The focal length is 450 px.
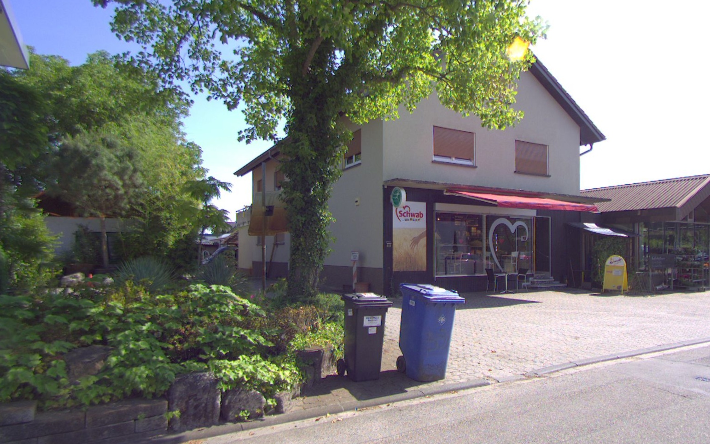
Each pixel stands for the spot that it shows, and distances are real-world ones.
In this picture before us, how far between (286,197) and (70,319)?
4.62 meters

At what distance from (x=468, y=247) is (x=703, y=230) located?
11826 mm

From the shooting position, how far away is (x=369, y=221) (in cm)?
1548

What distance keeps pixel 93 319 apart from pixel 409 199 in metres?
11.6

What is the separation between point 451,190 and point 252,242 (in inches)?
654

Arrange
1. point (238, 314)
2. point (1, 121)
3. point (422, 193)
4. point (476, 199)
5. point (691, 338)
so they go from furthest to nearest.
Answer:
point (476, 199) > point (422, 193) > point (691, 338) > point (1, 121) > point (238, 314)

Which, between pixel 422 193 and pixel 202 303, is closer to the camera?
pixel 202 303

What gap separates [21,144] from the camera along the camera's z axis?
7701 mm

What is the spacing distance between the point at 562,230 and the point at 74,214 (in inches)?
757

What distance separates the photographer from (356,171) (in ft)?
54.0

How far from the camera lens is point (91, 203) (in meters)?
17.7

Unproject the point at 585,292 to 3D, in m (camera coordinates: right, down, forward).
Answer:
(8.01, 2.35, 15.34)

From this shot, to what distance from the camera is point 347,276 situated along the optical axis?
1695 centimetres

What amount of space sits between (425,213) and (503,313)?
5548 mm

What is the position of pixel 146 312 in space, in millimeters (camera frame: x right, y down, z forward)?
(-2223, 937, 4895)

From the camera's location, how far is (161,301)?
18.0 feet

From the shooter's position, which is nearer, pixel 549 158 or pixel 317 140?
pixel 317 140

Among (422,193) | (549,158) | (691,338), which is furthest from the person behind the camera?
(549,158)

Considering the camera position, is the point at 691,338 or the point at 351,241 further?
the point at 351,241

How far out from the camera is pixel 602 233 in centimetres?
1770

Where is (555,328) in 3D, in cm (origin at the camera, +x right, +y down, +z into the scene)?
(399, 203, 875)

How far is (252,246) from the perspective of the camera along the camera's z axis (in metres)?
28.8

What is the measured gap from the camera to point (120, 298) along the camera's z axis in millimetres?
4982
